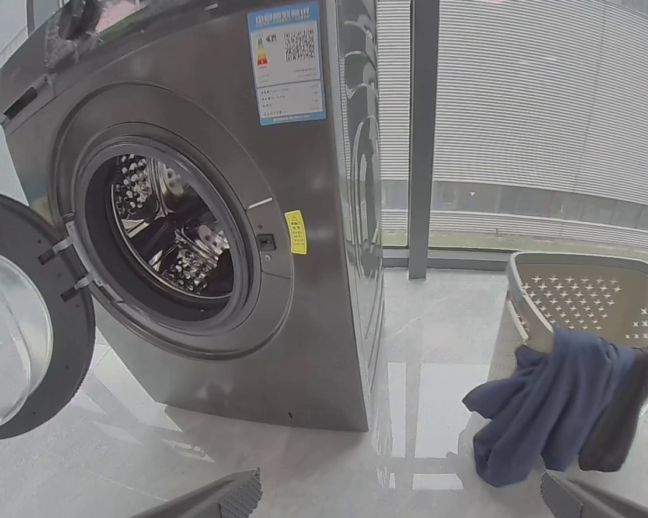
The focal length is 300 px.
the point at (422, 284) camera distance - 105 centimeters
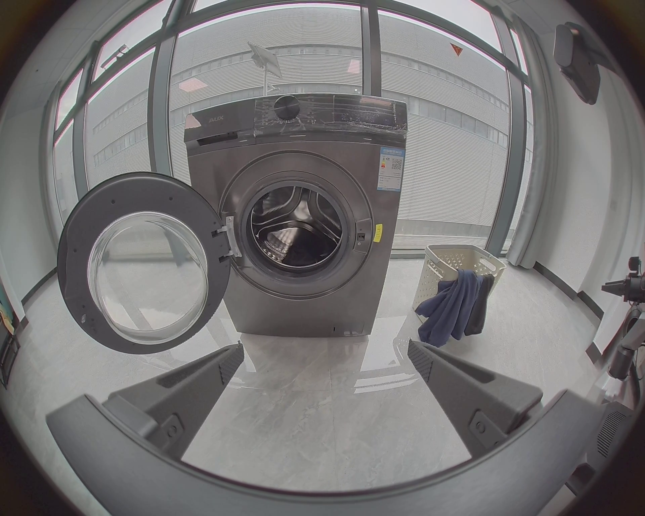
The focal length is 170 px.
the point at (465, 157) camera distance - 105 centimeters
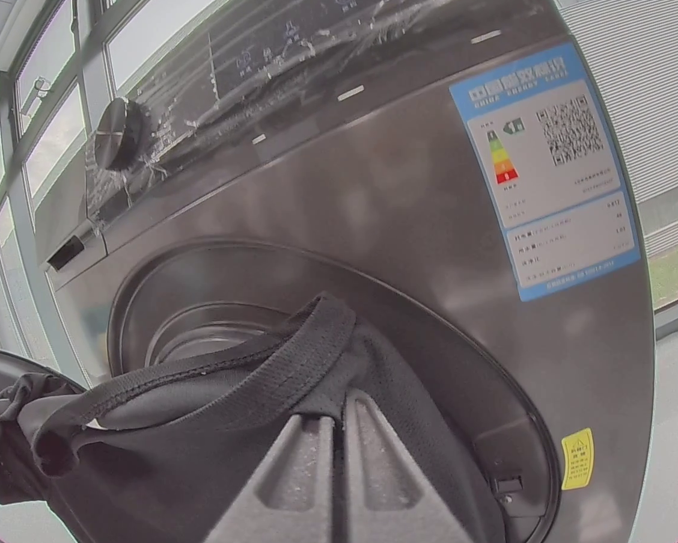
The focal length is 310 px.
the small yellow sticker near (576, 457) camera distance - 16 centimeters
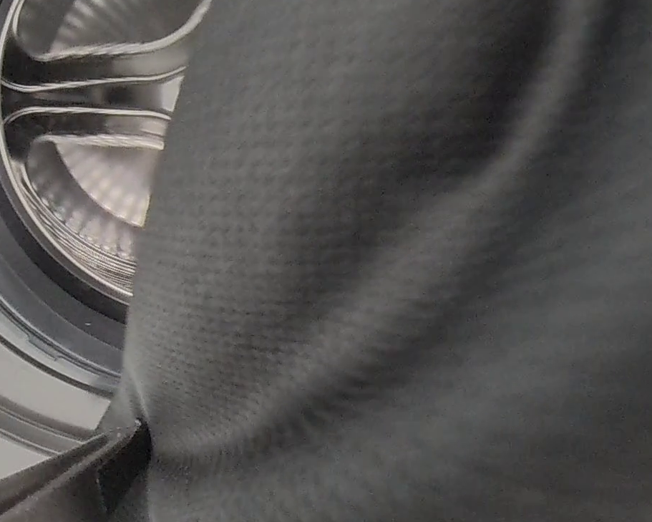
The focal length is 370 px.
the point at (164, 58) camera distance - 35 centimeters
